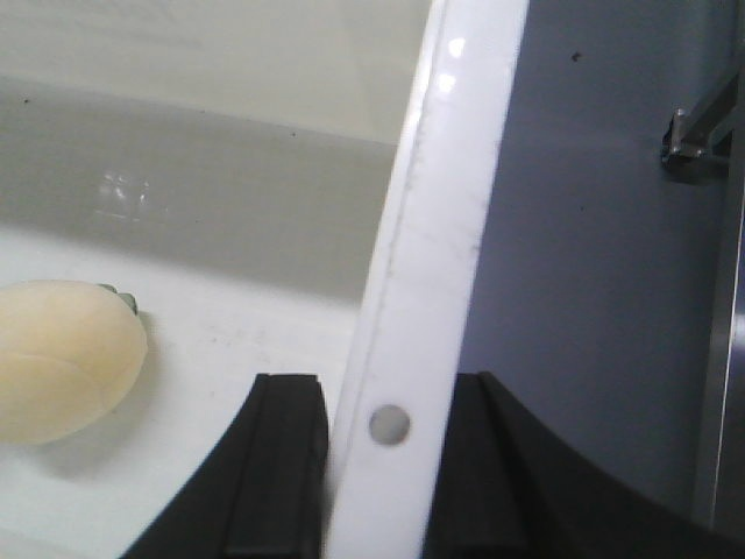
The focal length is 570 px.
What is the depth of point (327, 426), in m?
0.096
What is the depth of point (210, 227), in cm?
32.9
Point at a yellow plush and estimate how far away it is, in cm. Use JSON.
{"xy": [73, 342], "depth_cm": 27.3}
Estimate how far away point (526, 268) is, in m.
1.134
